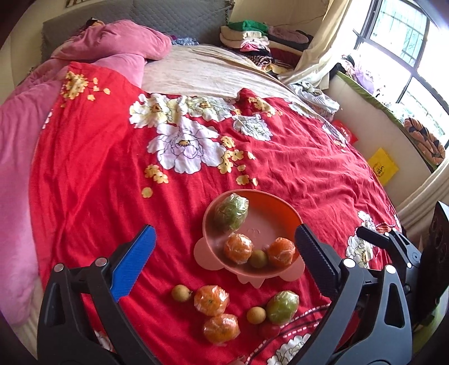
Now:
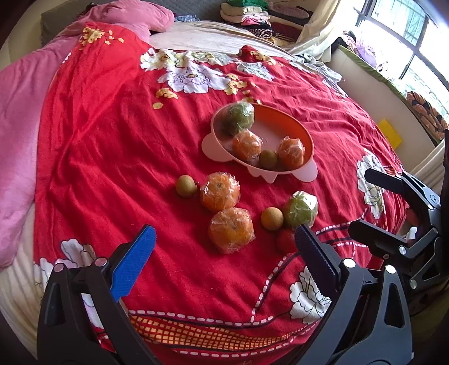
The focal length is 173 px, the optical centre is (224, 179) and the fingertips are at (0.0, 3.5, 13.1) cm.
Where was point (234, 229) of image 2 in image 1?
[223, 333]
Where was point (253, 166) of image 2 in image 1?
[243, 273]
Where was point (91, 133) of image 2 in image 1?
[83, 220]
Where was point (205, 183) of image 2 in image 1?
[198, 296]
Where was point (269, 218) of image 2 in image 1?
[254, 317]
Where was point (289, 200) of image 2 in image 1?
[273, 299]
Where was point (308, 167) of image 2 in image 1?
[295, 266]
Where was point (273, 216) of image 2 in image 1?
[257, 315]
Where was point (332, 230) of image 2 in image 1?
[311, 313]
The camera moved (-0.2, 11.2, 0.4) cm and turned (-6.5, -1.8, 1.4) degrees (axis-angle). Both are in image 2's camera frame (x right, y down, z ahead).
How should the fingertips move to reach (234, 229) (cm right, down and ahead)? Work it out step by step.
Match in image 1: (223, 333)
Lens distortion: too large to triangulate
Depth: about 15.1 cm
Right of the camera = (x - centre x) * depth / focal length = (234 - 224) * 15.1 / 173 = 0.9 cm
Down from the camera = (y - centre y) * depth / focal length = (229 - 179) * 15.1 / 173 = 4.4 cm
Offset = (right, down, depth) - fingertips = (0.9, 4.4, 15.1) - (0.0, 3.5, 13.1) = (0.9, 0.9, 2.0) cm
Between the fingers? no
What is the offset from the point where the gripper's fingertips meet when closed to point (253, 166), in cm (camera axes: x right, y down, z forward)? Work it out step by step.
Match in image 1: (243, 273)
Lens distortion: too large to triangulate
Depth: about 20.4 cm
Right of the camera = (x - centre x) * depth / focal length = (253 - 224) * 20.4 / 173 = 3.4 cm
Down from the camera = (y - centre y) * depth / focal length = (166 - 179) * 20.4 / 173 = -1.5 cm
Offset = (right, down, depth) - fingertips = (3.4, -1.5, 20.4) - (0.0, 3.5, 13.1) = (3.4, -5.0, 7.3) cm
Between the fingers? no
